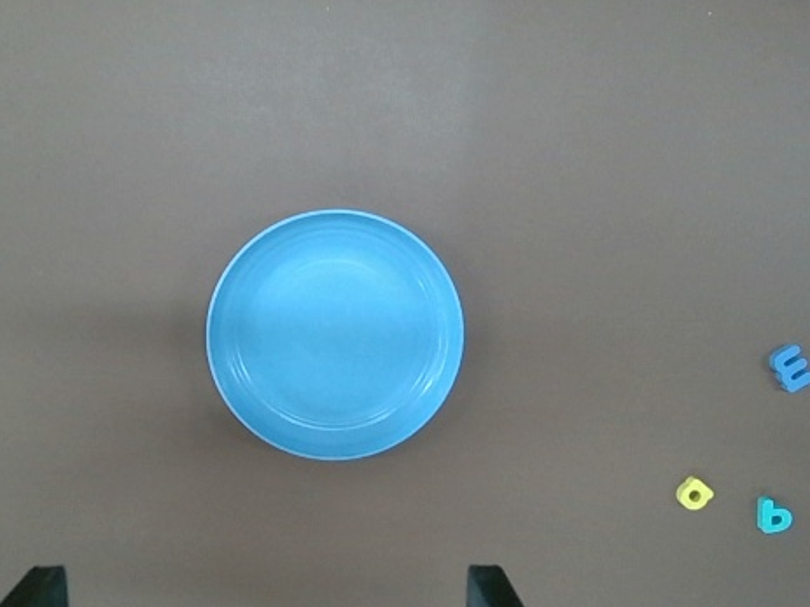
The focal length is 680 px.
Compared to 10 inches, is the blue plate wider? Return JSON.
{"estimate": false}
